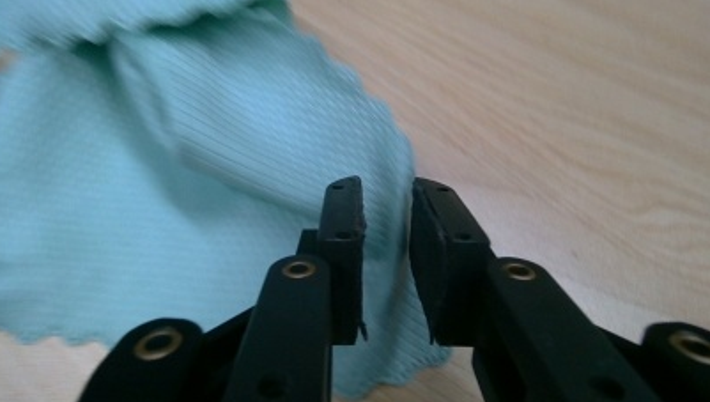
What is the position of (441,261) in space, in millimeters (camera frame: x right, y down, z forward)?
(17, 12, 76)

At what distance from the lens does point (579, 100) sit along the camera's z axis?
151 mm

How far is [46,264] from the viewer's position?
3.83 inches

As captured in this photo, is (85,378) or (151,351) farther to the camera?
(85,378)

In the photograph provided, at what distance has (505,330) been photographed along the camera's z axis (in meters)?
0.062

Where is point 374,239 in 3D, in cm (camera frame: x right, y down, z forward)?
(0.5, 1.1, 10.5)

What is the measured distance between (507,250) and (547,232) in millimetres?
16

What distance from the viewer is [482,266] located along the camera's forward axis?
0.244ft

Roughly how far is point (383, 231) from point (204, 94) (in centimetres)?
6.8

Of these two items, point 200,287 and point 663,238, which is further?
point 663,238

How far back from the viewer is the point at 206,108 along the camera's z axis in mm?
114

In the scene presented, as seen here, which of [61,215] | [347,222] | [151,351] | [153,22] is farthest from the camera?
[153,22]

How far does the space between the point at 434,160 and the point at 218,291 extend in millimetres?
84

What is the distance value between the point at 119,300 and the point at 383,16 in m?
0.145

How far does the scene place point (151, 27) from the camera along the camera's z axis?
0.414 ft

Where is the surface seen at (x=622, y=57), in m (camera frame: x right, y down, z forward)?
(0.112, -0.060, 0.160)

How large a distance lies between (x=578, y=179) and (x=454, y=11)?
0.090 meters

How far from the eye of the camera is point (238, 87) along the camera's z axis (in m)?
0.122

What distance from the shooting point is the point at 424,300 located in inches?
3.37

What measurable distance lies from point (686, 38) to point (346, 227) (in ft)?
0.608

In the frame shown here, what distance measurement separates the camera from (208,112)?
0.373 feet

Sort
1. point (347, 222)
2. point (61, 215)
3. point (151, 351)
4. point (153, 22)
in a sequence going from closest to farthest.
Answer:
point (151, 351) → point (347, 222) → point (61, 215) → point (153, 22)
